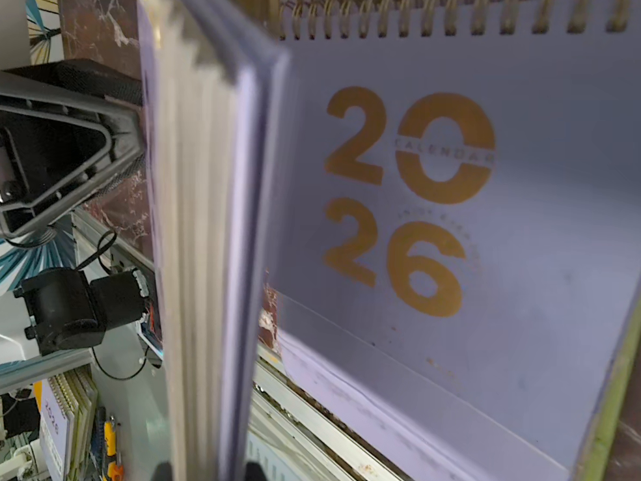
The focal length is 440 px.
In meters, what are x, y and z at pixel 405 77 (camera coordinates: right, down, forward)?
(0.028, -0.055, 0.171)

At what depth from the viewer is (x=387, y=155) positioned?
185 millimetres

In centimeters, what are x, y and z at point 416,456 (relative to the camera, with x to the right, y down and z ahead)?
(4.2, 9.6, 22.9)

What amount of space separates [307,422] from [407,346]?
7.31 inches

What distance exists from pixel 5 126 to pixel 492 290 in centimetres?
19.5

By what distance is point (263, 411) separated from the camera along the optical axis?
399mm

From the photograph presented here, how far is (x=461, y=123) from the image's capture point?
0.536 ft

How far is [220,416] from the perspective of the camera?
6.5cm

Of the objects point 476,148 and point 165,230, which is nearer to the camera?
point 165,230

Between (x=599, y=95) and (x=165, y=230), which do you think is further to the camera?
(x=599, y=95)

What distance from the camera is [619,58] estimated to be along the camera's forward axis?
13.4cm

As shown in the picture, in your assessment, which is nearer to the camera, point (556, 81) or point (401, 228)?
point (556, 81)

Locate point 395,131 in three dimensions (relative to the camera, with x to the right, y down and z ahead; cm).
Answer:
(2.6, -3.9, 18.0)

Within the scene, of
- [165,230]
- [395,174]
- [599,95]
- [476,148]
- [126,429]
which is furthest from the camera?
[126,429]

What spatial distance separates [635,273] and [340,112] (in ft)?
0.351

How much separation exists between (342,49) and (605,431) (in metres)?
0.185

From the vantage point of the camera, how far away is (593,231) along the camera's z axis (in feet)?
0.488

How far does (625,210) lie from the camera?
0.143 meters

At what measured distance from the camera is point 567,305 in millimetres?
159

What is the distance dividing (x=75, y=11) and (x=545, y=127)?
61.2cm

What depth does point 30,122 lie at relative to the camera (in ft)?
0.531

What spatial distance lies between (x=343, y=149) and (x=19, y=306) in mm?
409

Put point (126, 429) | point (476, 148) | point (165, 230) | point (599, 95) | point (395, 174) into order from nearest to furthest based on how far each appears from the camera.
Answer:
point (165, 230) < point (599, 95) < point (476, 148) < point (395, 174) < point (126, 429)
